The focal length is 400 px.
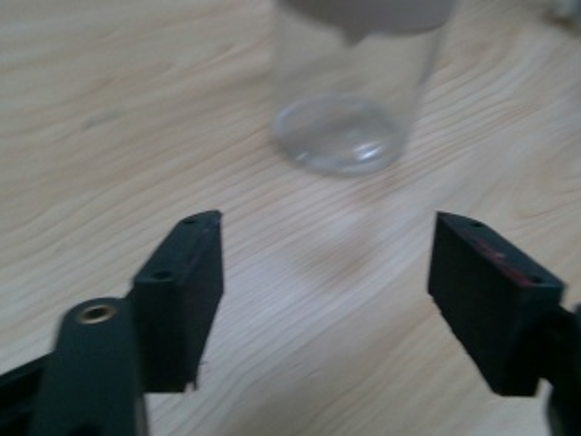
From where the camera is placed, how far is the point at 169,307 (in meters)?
0.076

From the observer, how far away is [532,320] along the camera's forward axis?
73 millimetres

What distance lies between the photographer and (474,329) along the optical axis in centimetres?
8.6

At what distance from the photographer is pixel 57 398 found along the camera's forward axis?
5.4cm

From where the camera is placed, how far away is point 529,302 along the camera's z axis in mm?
72

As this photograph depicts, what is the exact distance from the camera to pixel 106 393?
0.055 metres

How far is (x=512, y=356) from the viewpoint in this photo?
76mm

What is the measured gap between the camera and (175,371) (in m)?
0.080

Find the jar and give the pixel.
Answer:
[349, 86]
